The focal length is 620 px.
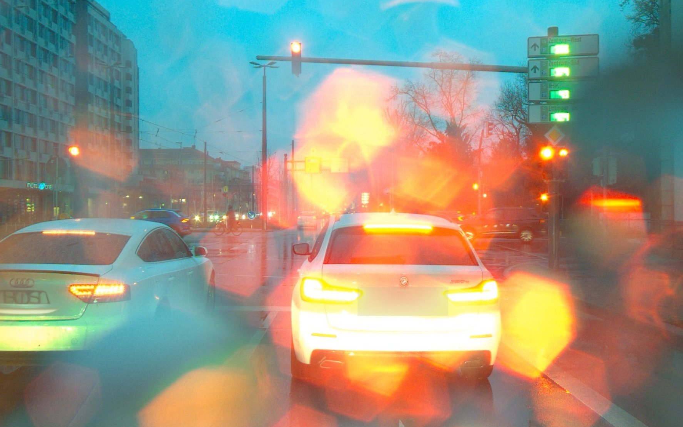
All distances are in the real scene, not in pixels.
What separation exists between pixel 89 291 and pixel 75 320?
243mm

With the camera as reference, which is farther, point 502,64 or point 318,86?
point 318,86

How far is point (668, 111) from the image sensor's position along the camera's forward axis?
604 inches

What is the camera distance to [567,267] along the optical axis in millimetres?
4752

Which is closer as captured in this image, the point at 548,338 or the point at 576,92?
the point at 548,338

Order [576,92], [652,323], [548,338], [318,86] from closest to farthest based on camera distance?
[548,338], [652,323], [576,92], [318,86]

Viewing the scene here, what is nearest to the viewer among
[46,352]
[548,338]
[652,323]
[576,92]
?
[548,338]

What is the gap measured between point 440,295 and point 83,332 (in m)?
2.86

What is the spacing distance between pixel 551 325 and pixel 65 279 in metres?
3.91

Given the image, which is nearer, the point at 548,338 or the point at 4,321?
the point at 548,338

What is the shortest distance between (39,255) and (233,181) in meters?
44.3

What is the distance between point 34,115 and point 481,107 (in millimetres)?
74094

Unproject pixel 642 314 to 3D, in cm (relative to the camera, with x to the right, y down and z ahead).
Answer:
(433, 139, 886)

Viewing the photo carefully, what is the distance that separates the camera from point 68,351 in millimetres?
4986

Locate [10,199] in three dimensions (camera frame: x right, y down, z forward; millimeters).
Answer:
(-31240, -1302, 59496)

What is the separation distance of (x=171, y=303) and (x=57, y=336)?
113 cm

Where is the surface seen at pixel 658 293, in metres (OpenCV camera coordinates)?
(5.51, 1.32, 10.66)

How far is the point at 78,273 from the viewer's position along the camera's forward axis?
16.8ft

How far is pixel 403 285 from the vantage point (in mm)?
4857

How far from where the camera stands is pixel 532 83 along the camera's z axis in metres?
16.3

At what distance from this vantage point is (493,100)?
16520mm

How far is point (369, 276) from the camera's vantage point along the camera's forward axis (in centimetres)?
486

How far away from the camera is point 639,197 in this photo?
1571cm
